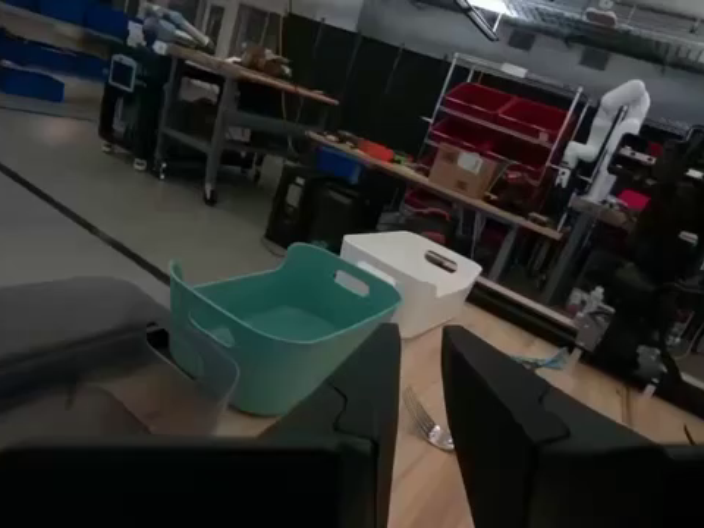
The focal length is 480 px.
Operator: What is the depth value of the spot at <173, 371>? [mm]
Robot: Roughly 313 millimetres
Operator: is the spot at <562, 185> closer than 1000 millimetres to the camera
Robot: Nope
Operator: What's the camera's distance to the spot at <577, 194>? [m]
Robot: Roughly 2.527 metres
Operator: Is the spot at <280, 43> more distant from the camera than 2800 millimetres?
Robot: Yep
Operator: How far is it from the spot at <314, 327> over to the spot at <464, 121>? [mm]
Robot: Roughly 4149 millimetres
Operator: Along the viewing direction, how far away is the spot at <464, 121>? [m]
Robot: Roughly 4.283 metres
